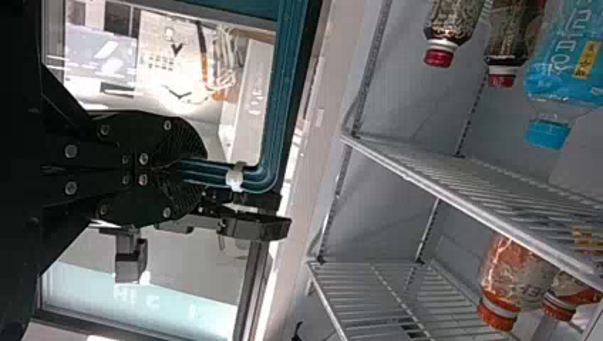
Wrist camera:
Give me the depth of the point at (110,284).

About 155.3 centimetres

